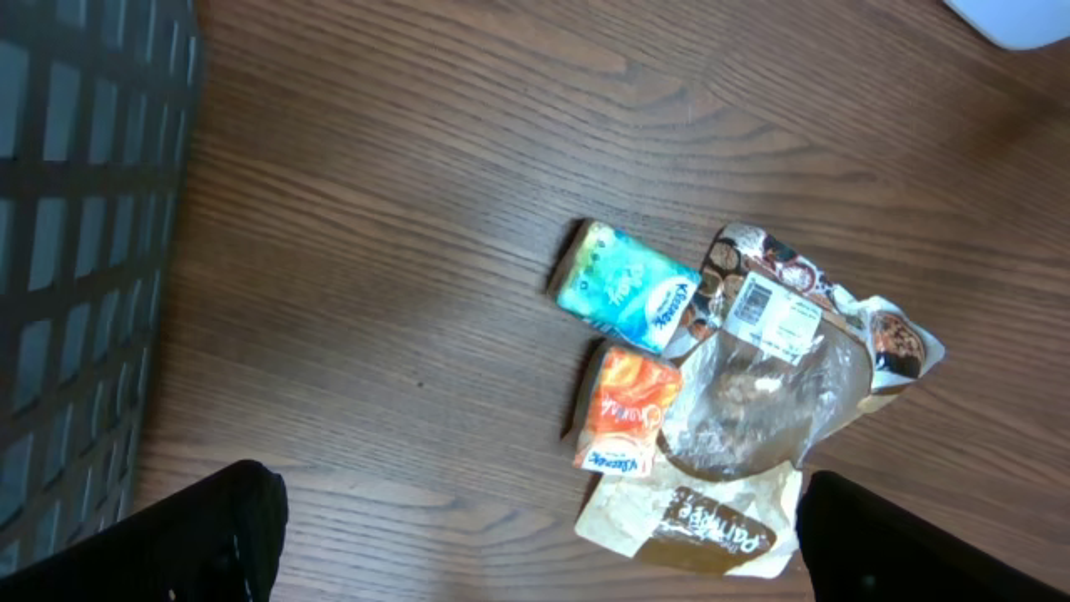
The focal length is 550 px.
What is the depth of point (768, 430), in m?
0.338
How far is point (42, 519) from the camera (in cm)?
18.1
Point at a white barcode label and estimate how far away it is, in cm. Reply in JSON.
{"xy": [774, 318], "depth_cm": 32.5}
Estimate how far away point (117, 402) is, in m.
0.241
